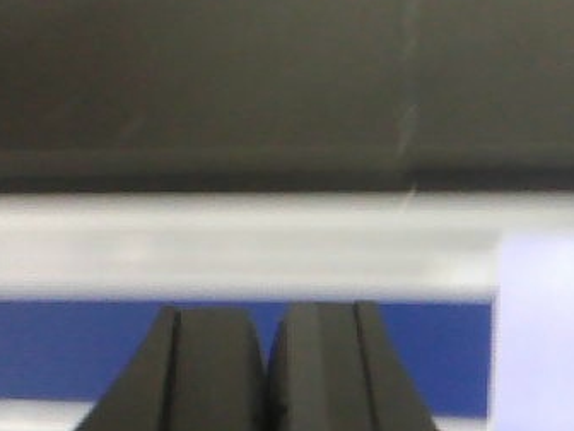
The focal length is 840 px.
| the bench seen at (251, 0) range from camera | 0.490 meters |
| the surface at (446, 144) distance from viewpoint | 0.370 meters |
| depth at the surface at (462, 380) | 0.488 meters |
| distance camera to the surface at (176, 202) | 0.399 meters |
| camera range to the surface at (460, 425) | 0.514 meters |
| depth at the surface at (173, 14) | 0.488 meters |
